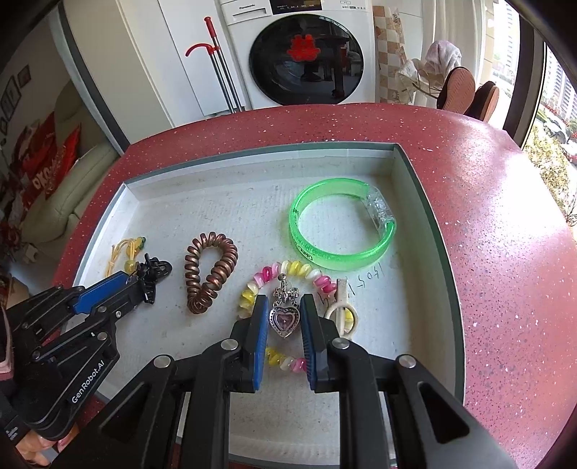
Prompt: From the camera's viewpoint, is the tray @ (414, 202) closer in than the point at (364, 163)? Yes or no?
Response: yes

Prompt: Give the depth of the point at (213, 173) relative to the camera. Report lengths in centimetres. Reply in plain English.
Response: 19.5cm, roughly.

